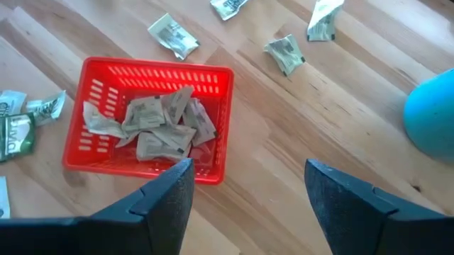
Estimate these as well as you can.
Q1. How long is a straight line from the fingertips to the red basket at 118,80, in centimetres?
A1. The gap is 22.3 centimetres.

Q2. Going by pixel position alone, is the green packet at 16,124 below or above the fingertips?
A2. The green packet at 16,124 appears above the fingertips in the frame.

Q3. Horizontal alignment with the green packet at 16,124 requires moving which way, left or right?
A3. Hmm, left.

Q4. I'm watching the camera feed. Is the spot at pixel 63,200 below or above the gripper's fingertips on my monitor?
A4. In the image, the spot at pixel 63,200 is below the gripper's fingertips.

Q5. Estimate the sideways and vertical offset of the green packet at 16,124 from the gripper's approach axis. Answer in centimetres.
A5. Move 26.9 centimetres to the left and 3.6 centimetres down.

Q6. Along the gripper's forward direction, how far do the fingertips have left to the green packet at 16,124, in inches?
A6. That'd be 6.4 inches.

